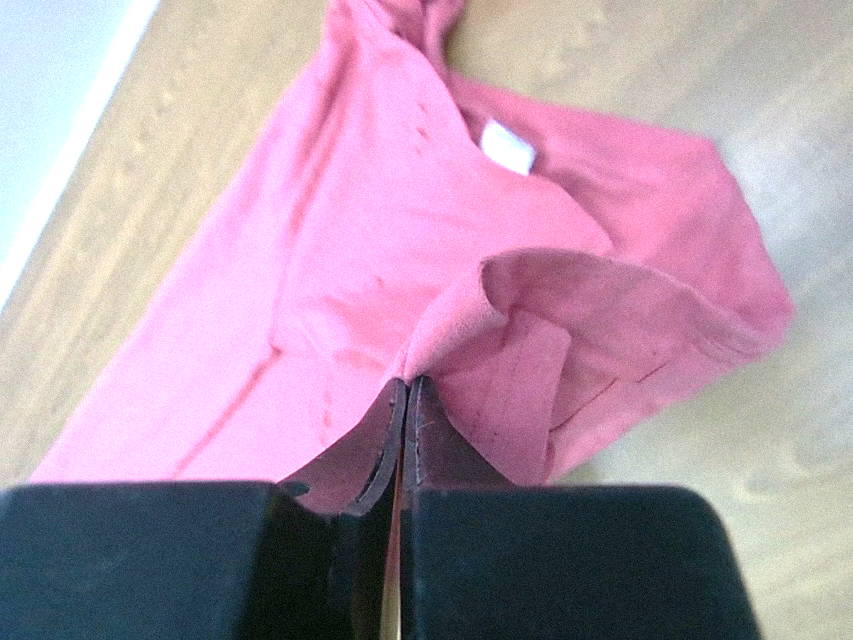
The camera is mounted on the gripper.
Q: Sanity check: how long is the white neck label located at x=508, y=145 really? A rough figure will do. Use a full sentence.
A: Measured along its longest side, the white neck label located at x=508, y=145 is about 3 centimetres.
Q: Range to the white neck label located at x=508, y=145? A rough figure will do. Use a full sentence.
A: Seen from the camera, the white neck label located at x=508, y=145 lies at a depth of 26 centimetres.
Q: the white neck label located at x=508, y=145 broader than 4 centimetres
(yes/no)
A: No.
